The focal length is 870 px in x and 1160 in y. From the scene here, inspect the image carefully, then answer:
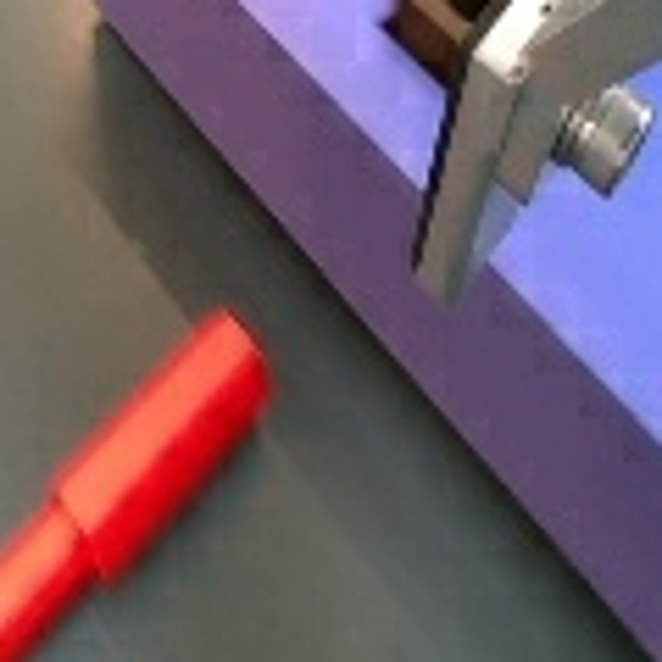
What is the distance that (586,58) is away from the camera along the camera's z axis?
101 millimetres

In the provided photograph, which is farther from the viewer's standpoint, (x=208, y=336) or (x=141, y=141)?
(x=141, y=141)

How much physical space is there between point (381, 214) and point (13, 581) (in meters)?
0.11

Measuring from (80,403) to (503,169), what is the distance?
0.14 meters

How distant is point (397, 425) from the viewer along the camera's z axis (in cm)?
23.9

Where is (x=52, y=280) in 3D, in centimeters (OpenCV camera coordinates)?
(-7.9, -1.1, 24.0)

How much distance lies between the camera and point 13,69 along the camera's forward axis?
27.0 centimetres

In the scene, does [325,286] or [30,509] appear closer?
[30,509]

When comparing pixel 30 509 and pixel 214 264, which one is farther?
pixel 214 264

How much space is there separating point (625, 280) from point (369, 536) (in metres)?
0.08

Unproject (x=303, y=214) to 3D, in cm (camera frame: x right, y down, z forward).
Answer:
(-0.8, -2.5, 24.4)

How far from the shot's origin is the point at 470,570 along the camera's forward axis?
22.6cm

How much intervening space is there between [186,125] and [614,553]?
15.2 cm

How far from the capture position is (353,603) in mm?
217

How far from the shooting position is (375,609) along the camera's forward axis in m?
0.22

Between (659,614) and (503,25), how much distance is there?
136 millimetres

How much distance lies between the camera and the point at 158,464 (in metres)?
0.20

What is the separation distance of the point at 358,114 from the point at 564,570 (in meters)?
0.10

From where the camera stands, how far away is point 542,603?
22.5cm

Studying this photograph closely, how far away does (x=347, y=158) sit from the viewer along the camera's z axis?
217 mm

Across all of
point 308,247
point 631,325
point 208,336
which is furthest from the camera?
point 308,247

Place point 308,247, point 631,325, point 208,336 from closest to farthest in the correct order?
point 631,325
point 208,336
point 308,247

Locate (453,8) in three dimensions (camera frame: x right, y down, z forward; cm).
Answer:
(3.1, -6.2, 22.5)
